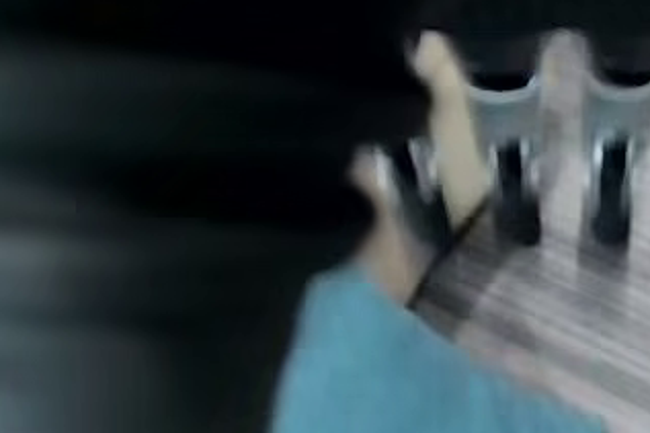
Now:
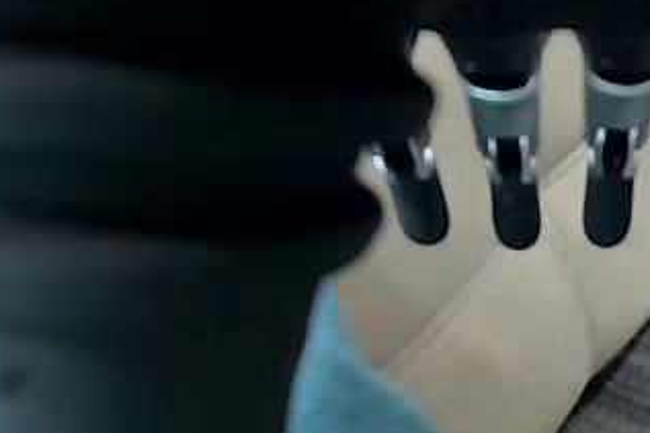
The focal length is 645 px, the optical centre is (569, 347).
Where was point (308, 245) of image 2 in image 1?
on the gripper
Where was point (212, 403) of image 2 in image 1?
on the gripper
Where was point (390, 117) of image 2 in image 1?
on the gripper
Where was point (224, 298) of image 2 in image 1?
on the gripper
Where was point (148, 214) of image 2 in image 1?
on the gripper
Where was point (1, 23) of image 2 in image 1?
on the gripper
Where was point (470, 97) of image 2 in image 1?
on the gripper
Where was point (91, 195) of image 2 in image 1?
on the gripper
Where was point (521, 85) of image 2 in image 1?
on the gripper
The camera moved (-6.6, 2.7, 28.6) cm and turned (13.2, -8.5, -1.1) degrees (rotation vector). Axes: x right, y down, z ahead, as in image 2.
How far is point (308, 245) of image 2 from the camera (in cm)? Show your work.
Match in image 1: it moves with the camera, so can't triangulate
Depth: about 6.1 cm
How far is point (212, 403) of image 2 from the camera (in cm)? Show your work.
Match in image 1: it moves with the camera, so can't triangulate
Depth: about 6.2 cm
